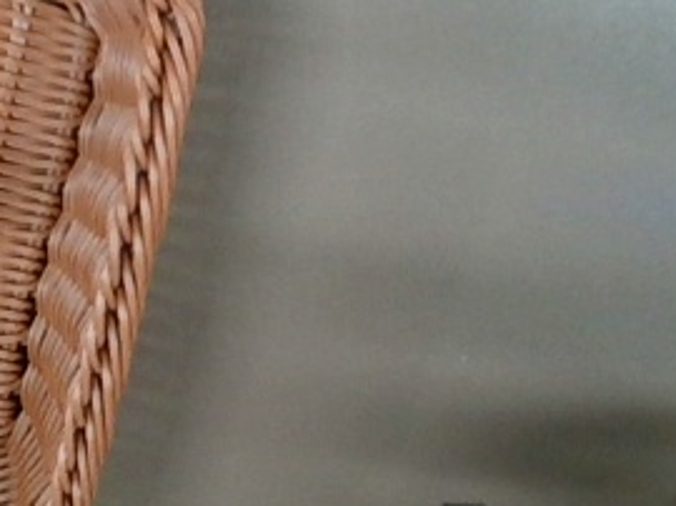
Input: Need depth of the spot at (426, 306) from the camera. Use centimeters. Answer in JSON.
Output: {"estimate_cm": 36.6}
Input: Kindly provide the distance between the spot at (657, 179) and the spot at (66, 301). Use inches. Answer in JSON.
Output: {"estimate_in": 8.3}
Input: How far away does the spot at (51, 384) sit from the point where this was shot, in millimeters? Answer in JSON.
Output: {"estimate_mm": 335}
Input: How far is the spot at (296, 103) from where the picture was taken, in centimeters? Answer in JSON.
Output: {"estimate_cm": 33.6}
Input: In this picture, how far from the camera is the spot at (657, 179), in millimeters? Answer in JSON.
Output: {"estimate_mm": 357}
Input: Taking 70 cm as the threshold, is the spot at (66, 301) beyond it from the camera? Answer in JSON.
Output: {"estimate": false}
